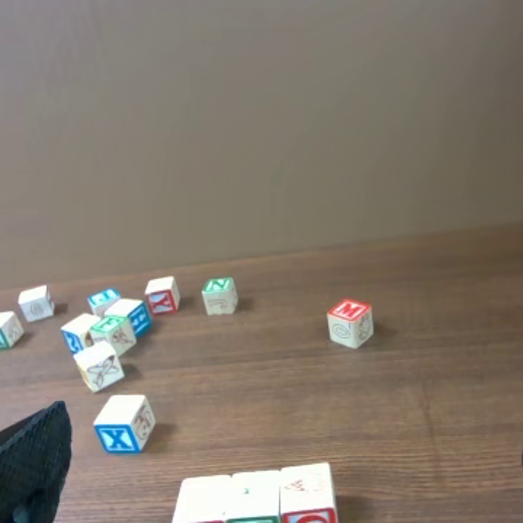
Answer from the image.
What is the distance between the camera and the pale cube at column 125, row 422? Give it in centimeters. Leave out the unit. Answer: 33.8
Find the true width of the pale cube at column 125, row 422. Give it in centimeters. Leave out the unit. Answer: 4.3
